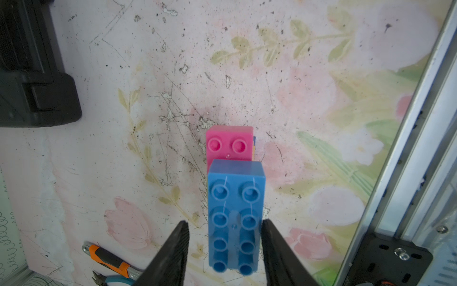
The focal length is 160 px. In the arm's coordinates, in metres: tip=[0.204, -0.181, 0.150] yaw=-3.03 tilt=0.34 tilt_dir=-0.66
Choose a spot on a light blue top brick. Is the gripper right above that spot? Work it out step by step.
Light blue top brick: pixel (236, 218)
Spot straight below the gripper: (225, 230)
Error right in the picture ≈ 0.007 m
Error up in the picture ≈ 0.009 m
Picture right, in the arm's axes = (cos(yaw), sin(yaw)) = (cos(-3.03), sin(-3.03)) = (-0.994, -0.111)
Picture up, in the arm's axes = (-sin(yaw), cos(yaw)) = (0.111, -0.994)
Move = error right × picture right + error up × picture up = 0.007 × (-0.994, -0.111) + 0.009 × (0.111, -0.994) = (-0.006, -0.010) m
Goal = tip + move = (0.204, -0.181) + (-0.006, -0.010) = (0.198, -0.191) m
Distance to move = √((-0.006)² + (-0.010)²) = 0.012 m
Lined up (within 0.02 m)? 0.012 < 0.02, so yes
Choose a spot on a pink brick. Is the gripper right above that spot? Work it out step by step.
Pink brick: pixel (230, 144)
Spot straight below the gripper: (225, 230)
Error right in the picture ≈ -0.002 m
Error up in the picture ≈ 0.045 m
Picture right, in the arm's axes = (cos(yaw), sin(yaw)) = (cos(-3.03), sin(-3.03)) = (-0.994, -0.111)
Picture up, in the arm's axes = (-sin(yaw), cos(yaw)) = (0.111, -0.994)
Move = error right × picture right + error up × picture up = -0.002 × (-0.994, -0.111) + 0.045 × (0.111, -0.994) = (0.007, -0.045) m
Goal = tip + move = (0.204, -0.181) + (0.007, -0.045) = (0.211, -0.226) m
Distance to move = √(0.007² + (-0.045)²) = 0.046 m
Lined up (within 0.02 m)? 0.046 ≥ 0.02, so no
